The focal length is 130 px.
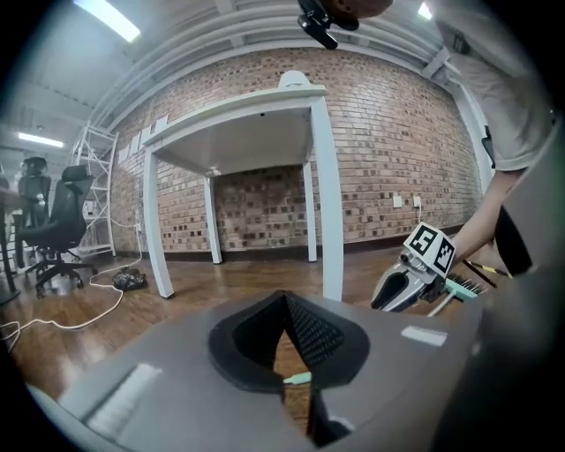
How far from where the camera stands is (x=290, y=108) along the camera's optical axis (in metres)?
0.345

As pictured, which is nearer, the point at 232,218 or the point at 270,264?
the point at 270,264

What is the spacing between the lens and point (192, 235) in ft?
3.348

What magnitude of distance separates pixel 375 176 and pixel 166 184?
185.6 cm

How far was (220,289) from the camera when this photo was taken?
58.7 cm

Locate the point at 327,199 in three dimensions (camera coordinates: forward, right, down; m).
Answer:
(0.354, 0.125, -0.073)

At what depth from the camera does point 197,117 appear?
0.358 metres

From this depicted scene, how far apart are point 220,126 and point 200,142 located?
0.153m

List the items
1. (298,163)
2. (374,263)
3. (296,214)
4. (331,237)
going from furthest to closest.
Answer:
(296,214) → (298,163) → (374,263) → (331,237)

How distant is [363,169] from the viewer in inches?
35.41

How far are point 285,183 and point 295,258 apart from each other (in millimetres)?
560

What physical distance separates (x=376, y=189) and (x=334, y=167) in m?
0.826

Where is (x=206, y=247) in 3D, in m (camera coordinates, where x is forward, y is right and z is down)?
(1.019, -0.637, 0.188)

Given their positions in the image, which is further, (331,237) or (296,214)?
(296,214)

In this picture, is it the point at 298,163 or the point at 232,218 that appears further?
the point at 232,218

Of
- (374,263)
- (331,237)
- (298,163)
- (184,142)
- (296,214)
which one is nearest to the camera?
(331,237)

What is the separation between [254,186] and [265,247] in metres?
0.465

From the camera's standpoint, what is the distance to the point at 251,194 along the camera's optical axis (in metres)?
0.964

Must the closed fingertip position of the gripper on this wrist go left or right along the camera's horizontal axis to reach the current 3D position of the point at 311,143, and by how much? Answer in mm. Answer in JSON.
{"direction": "right", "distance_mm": 145}

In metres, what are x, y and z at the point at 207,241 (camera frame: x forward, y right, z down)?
(1.014, -0.615, 0.134)

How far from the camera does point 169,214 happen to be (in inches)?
40.37

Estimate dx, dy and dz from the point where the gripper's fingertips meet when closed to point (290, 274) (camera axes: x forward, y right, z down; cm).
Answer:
(59.6, 4.0, 22.1)

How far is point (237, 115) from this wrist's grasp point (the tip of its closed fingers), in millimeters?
523

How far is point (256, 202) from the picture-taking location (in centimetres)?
96.7

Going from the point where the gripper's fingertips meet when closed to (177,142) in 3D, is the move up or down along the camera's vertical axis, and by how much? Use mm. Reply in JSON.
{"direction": "up", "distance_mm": 401}

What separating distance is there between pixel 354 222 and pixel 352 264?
13.41 inches

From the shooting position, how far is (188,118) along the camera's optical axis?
0.351m
